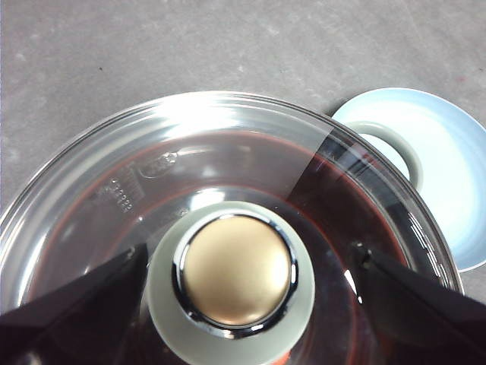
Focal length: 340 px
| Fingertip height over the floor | 18.4 centimetres |
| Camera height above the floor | 31.6 centimetres |
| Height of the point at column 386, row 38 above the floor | 0.0 centimetres |
